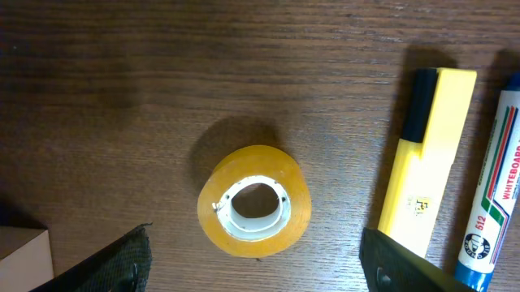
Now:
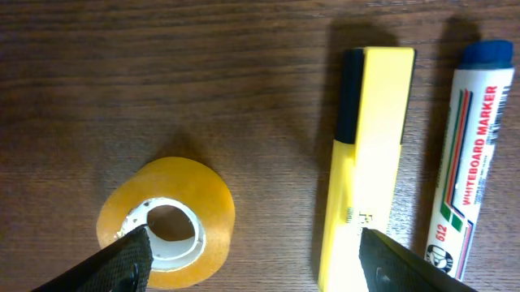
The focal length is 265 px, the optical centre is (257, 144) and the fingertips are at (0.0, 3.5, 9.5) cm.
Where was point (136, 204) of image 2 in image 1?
[237, 181]
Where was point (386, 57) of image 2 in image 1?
[455, 77]
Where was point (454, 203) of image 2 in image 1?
[495, 197]
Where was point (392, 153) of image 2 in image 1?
[450, 153]
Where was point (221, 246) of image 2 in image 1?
[302, 221]
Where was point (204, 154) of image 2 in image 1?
[288, 144]
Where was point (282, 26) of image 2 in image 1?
[368, 46]
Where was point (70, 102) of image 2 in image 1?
[182, 92]
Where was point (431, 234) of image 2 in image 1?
[470, 224]
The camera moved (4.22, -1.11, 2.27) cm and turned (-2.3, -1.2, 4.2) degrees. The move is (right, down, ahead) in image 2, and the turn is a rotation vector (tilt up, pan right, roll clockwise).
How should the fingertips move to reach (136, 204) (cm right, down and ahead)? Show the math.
Same point in image 1: (237, 181)
Lens distortion: small
Corrected for the turn = (237, 181) rotated by (2.3, 1.2, -4.2) degrees = (245, 171)
Parallax in x = 245 - 136 = 109 px
Pixels from centre = 245 - 257 = -12 px
Depth = (focal length · move right - pixels from centre · move ahead) / parallax = (265 · 4.22 - (-12) · 2.27) / 109 = (1118.3 - (-27.24)) / 109 = 1145.54 / 109 = 10.5 cm
Right of the camera = (x - centre x) · depth / focal length = (136 - 257) · 10.5 / 265 = -4.8 cm
Down from the camera = (y - centre y) · depth / focal length = (204 - 144) · 10.5 / 265 = 2.4 cm
Offset = (right, down, depth) - fingertips = (-4.8, 2.4, 10.5) - (0.0, 3.5, 9.5) = (-4.8, -1.1, 1.0) cm
Between the fingers? maybe
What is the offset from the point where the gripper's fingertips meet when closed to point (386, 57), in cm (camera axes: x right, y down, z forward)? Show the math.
Same point in image 1: (455, 77)
Lens distortion: small
Corrected for the turn = (455, 77) rotated by (2.3, 1.2, -4.2) degrees = (460, 49)
Parallax in x = 460 - 386 = 74 px
Pixels from centre = 460 - 257 = 203 px
Depth = (focal length · move right - pixels from centre · move ahead) / parallax = (265 · 4.22 - 203 · 2.27) / 74 = (1118.3 - 460.81) / 74 = 657.49 / 74 = 8.9 cm
Right of the camera = (x - centre x) · depth / focal length = (386 - 257) · 8.9 / 265 = 4.3 cm
Down from the camera = (y - centre y) · depth / focal length = (57 - 144) · 8.9 / 265 = -2.9 cm
Offset = (right, down, depth) - fingertips = (4.3, -2.9, 8.9) - (0.0, 3.5, 9.5) = (4.3, -6.4, -0.6) cm
Between the fingers? no
